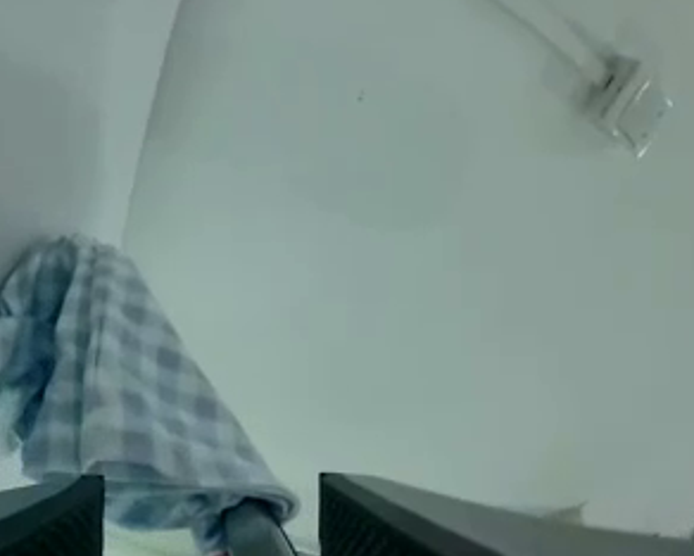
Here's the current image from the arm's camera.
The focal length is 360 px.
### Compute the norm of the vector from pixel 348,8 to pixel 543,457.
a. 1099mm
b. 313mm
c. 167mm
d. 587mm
a.

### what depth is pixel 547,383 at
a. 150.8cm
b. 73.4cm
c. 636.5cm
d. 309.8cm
b.

